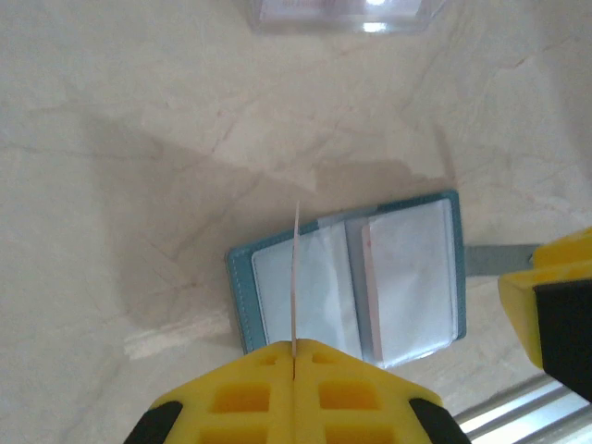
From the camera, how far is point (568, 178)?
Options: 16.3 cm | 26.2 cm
26.2 cm
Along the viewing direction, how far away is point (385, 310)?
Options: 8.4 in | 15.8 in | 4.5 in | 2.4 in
8.4 in
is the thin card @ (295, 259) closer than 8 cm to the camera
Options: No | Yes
No
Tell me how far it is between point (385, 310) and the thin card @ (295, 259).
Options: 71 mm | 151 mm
71 mm
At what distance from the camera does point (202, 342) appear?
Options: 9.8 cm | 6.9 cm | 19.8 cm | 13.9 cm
19.8 cm
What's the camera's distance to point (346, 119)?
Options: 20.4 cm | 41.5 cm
20.4 cm
